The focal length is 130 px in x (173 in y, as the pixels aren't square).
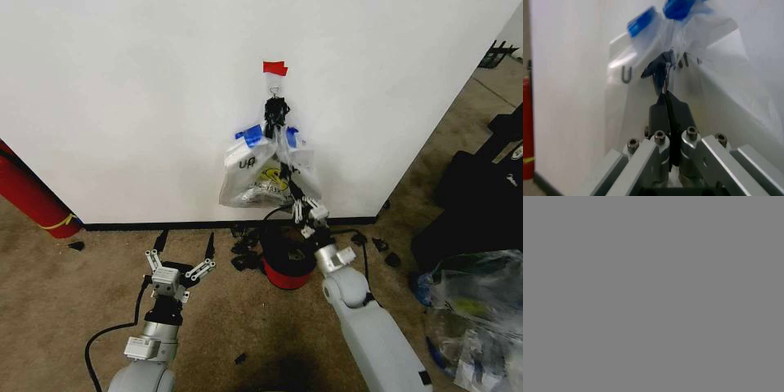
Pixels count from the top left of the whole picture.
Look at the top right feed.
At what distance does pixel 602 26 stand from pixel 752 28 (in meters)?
0.39

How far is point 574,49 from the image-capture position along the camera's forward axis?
0.49 m

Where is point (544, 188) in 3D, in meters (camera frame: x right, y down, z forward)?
(-0.521, 0.326, 0.637)

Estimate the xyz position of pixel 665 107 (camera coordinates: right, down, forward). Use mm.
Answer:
(13, 6, 117)

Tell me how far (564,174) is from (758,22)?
726mm

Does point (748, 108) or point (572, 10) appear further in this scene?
point (572, 10)

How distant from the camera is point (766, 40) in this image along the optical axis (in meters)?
0.23

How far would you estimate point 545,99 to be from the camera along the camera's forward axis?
0.60m

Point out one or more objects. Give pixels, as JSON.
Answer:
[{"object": "bag", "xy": [645, 81]}]

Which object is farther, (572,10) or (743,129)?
(572,10)

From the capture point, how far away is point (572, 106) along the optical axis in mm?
506

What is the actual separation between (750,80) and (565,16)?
61.8 cm

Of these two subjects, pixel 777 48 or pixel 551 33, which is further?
pixel 551 33

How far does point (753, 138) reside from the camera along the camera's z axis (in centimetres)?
23.1

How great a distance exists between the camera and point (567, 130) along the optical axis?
527 millimetres

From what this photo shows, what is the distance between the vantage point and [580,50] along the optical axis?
470 mm

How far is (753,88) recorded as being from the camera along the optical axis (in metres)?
0.23

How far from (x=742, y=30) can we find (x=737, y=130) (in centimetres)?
14.0
